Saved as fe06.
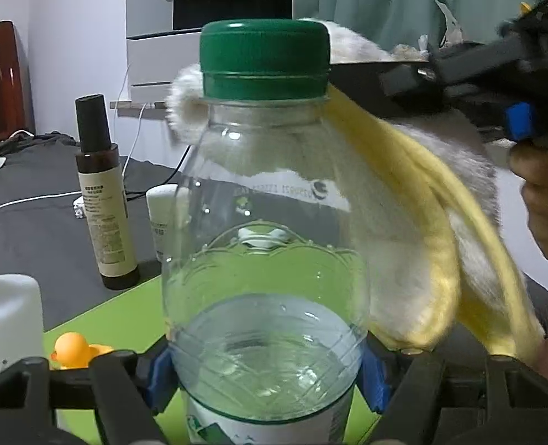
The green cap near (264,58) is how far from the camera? ~98 mm
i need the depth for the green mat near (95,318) ~357 mm
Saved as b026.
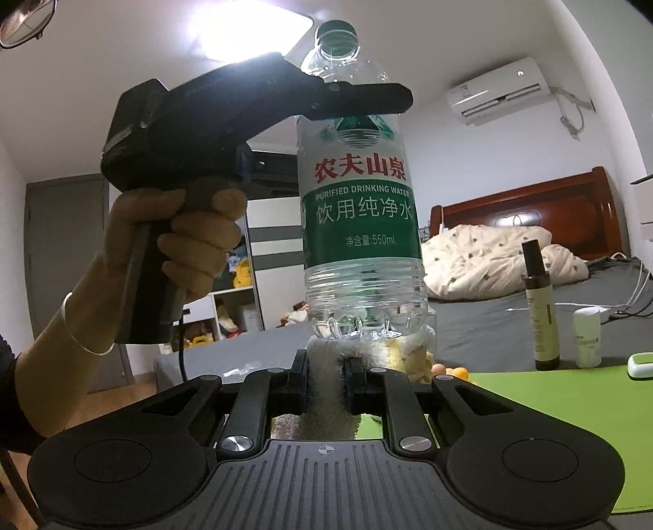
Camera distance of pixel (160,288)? ~167 mm
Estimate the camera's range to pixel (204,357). ~881 mm
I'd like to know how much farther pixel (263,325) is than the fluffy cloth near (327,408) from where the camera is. ~2423 mm
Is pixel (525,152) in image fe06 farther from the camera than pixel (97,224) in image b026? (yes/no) no
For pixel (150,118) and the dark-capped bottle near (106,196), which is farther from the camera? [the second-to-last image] pixel (150,118)
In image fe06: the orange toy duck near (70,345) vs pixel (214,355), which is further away the orange toy duck near (70,345)
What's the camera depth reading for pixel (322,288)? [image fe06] ~99 mm
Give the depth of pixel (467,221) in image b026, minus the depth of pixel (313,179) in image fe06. 1998 mm
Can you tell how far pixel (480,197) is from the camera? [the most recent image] ~1996 mm
